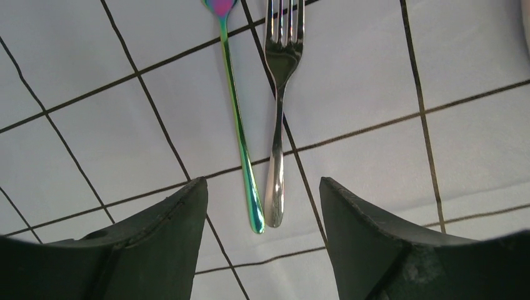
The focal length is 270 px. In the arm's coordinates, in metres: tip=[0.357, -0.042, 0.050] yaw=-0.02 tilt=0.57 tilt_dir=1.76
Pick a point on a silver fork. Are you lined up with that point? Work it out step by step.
Silver fork: pixel (284, 47)
Going straight down, the gripper lands at: (271, 159)
Gap right in the image ≈ 0.008 m
Gap up in the image ≈ 0.072 m
Image right, in the arm's axes = (cos(yaw), sin(yaw)) = (cos(-0.02), sin(-0.02)) = (1.000, -0.020)
Image up, in the arm's axes = (-sin(yaw), cos(yaw)) = (0.020, 1.000)
Move = gap right × image right + gap up × image up = 0.008 × (1.000, -0.020) + 0.072 × (0.020, 1.000) = (0.009, 0.072) m
Goal = tip + move = (0.357, -0.042) + (0.009, 0.072) = (0.366, 0.030) m
Length of the move = √(0.009² + 0.072²) = 0.073 m
Lined up (within 0.02 m)? 0.073 ≥ 0.02, so no
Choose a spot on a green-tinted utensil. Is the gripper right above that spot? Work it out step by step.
Green-tinted utensil: pixel (221, 12)
Going straight down, the gripper lands at: (271, 159)
Gap right in the image ≈ -0.029 m
Gap up in the image ≈ 0.091 m
Image right, in the arm's axes = (cos(yaw), sin(yaw)) = (cos(-0.02), sin(-0.02)) = (1.000, -0.020)
Image up, in the arm's axes = (-sin(yaw), cos(yaw)) = (0.020, 1.000)
Move = gap right × image right + gap up × image up = -0.029 × (1.000, -0.020) + 0.091 × (0.020, 1.000) = (-0.027, 0.092) m
Goal = tip + move = (0.357, -0.042) + (-0.027, 0.092) = (0.330, 0.050) m
Length of the move = √((-0.027)² + 0.092²) = 0.096 m
Lined up (within 0.02 m)? 0.096 ≥ 0.02, so no
